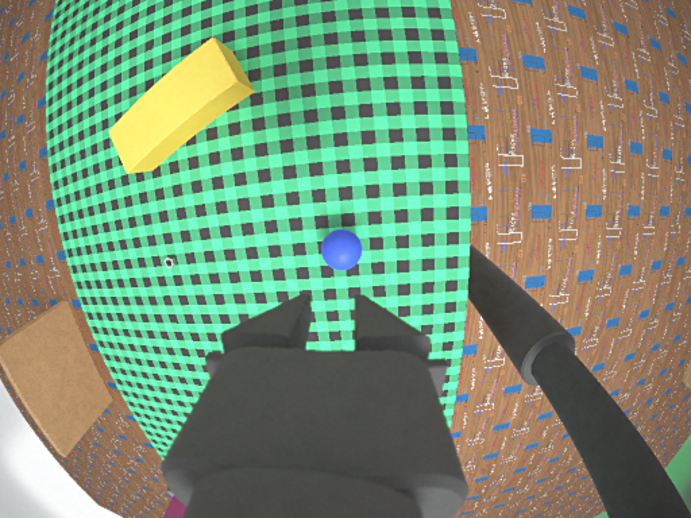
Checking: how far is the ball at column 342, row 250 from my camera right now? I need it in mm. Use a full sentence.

The depth of the ball at column 342, row 250 is 276 mm.

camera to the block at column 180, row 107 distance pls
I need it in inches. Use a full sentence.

The camera sees the block at column 180, row 107 at a depth of 9.1 in.

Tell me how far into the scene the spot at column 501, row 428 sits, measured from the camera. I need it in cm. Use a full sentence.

The spot at column 501, row 428 is at a depth of 141.1 cm.

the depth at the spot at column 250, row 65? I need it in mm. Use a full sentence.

The spot at column 250, row 65 sits 260 mm from the camera.

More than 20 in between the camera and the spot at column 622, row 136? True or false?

true

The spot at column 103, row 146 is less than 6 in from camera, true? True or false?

false

